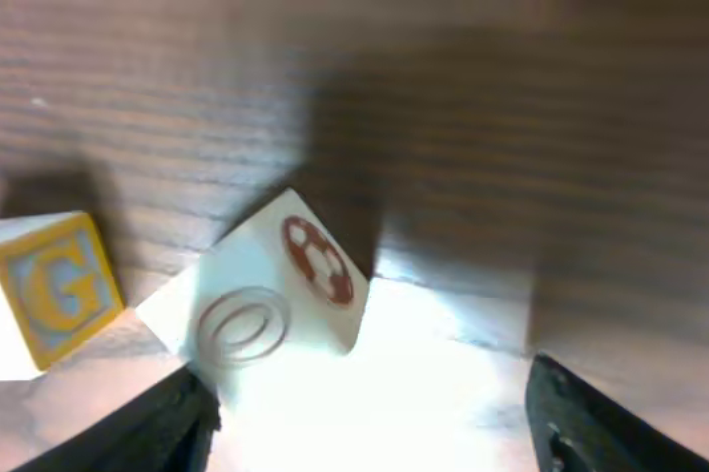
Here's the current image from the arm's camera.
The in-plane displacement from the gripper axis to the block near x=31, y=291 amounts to 7.2 cm to the left and 2.2 cm up.
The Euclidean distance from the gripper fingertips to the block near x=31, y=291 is 7.6 cm.
